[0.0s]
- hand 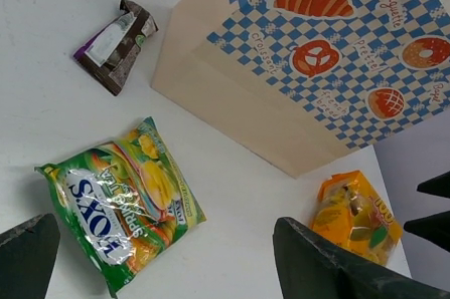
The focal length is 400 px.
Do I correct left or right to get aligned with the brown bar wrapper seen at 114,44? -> Left.
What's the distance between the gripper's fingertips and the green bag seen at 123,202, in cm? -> Roughly 23.4 cm.
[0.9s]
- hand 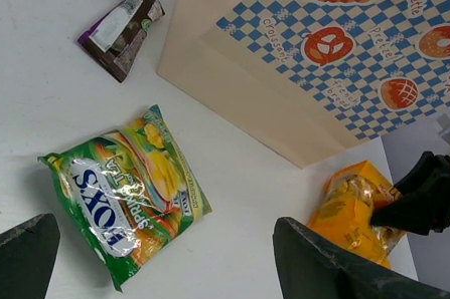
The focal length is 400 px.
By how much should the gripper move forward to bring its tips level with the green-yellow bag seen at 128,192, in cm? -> Roughly 14.4 cm.
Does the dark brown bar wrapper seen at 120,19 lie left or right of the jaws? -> Left.
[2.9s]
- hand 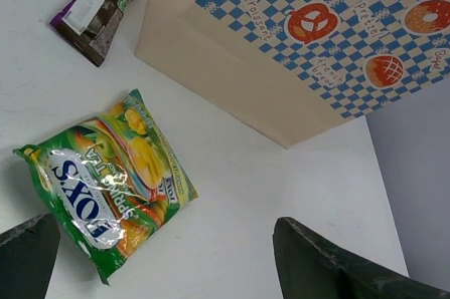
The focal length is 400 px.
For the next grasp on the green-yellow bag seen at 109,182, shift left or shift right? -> Left.
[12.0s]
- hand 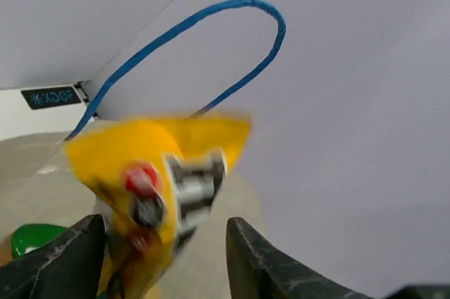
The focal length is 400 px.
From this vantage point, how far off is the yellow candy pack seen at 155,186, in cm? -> Roughly 11.5 cm.
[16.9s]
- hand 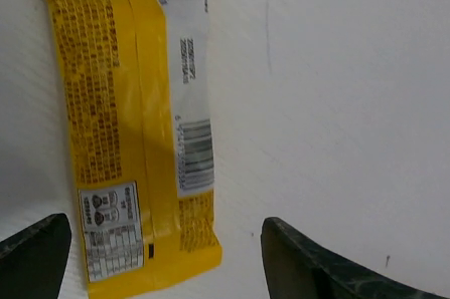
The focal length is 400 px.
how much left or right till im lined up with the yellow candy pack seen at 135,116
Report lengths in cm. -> Left 1.1 cm.
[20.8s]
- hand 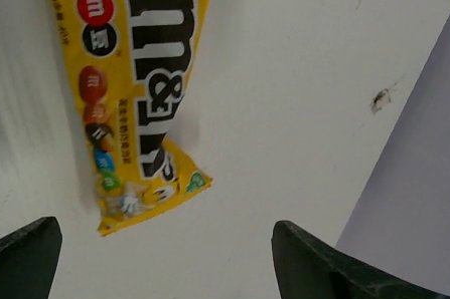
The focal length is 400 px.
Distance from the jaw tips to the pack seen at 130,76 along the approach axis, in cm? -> Roughly 4.3 cm.
